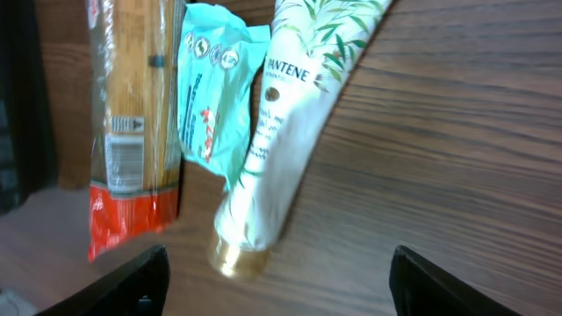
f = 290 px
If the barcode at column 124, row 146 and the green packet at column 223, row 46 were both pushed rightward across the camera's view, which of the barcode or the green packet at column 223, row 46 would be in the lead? the green packet
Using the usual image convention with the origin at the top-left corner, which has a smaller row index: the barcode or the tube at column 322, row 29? the tube
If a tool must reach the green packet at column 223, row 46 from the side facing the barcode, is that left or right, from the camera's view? left
